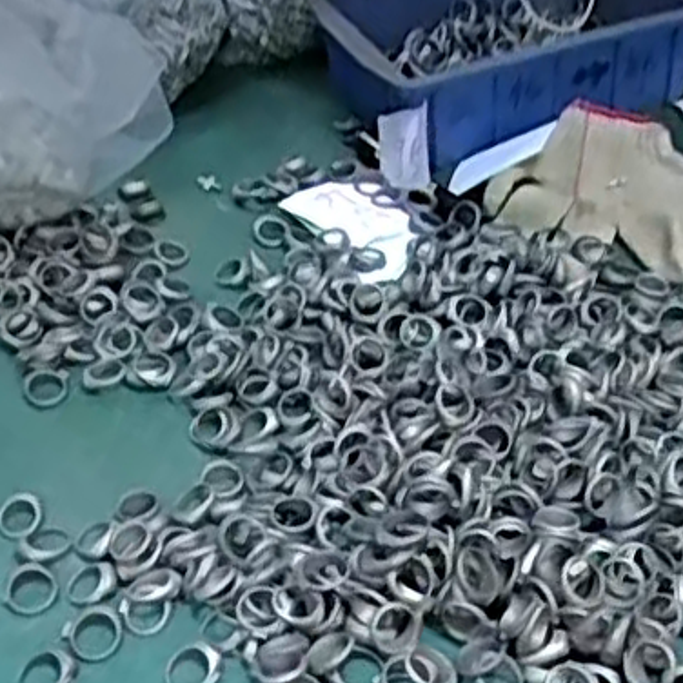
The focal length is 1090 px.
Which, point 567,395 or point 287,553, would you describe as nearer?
point 287,553

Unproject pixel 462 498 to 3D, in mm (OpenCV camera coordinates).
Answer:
(54, 70, 477)

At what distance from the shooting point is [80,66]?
2.266 ft

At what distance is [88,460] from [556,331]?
0.257 m

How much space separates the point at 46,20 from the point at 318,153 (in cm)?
20.9

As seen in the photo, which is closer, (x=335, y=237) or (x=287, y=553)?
(x=287, y=553)

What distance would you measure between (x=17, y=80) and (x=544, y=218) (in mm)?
345

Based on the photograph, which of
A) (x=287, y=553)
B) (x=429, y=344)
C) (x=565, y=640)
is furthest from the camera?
(x=429, y=344)

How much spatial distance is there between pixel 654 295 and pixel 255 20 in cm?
47.7

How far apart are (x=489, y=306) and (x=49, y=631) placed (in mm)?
293

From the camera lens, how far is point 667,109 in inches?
32.47

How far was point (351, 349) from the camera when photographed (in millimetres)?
593

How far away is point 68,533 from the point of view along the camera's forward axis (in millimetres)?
523

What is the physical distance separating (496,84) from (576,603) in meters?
0.420

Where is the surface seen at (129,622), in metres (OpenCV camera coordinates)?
(-0.093, 0.123, 0.476)

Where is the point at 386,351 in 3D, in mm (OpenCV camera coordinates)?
(24, 6, 595)

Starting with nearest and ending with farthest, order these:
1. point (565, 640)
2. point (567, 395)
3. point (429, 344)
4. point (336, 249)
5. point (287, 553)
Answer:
1. point (565, 640)
2. point (287, 553)
3. point (567, 395)
4. point (429, 344)
5. point (336, 249)

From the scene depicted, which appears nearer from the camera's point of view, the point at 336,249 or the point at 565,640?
the point at 565,640

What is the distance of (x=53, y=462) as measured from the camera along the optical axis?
56.0cm

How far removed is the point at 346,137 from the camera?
81.3 cm

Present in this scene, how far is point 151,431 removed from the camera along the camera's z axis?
1.894 feet

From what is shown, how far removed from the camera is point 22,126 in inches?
27.94

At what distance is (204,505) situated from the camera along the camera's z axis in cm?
52.1
